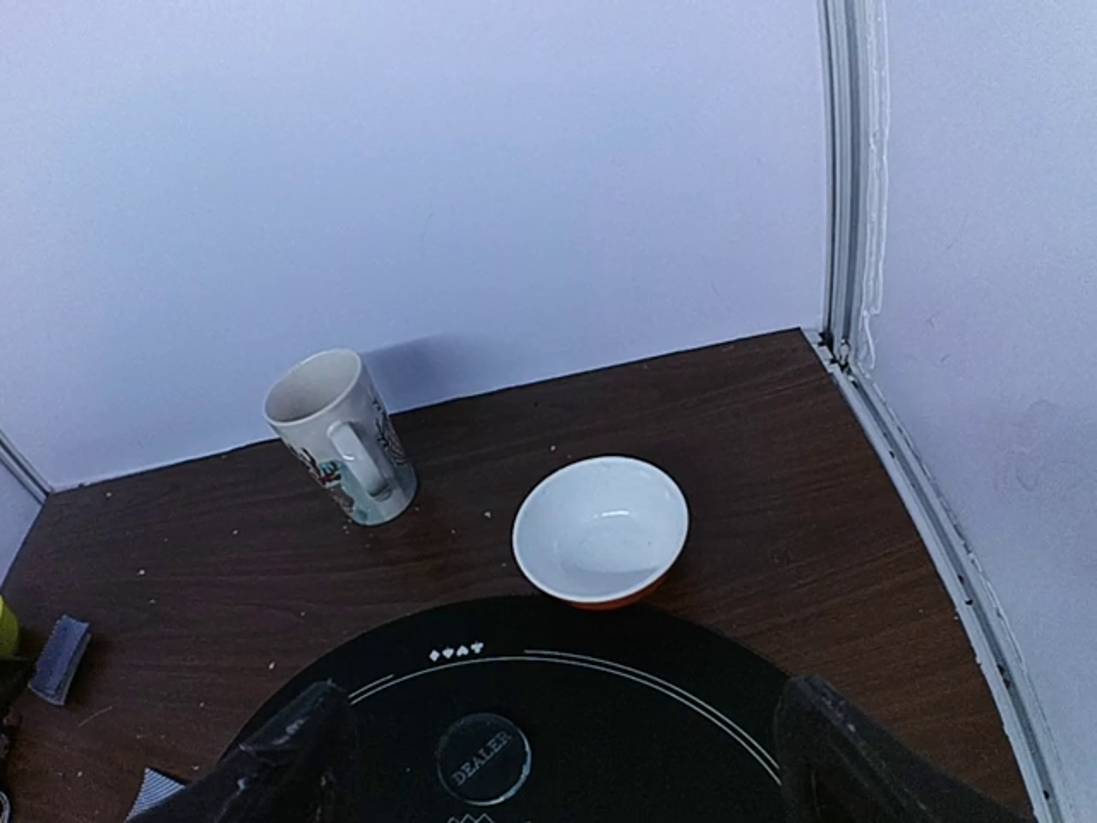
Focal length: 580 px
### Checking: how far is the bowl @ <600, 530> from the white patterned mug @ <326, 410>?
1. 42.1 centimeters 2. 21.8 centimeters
2

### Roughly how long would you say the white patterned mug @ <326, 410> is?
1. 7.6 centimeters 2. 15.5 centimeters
2

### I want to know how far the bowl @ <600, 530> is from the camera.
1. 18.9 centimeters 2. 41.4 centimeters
2

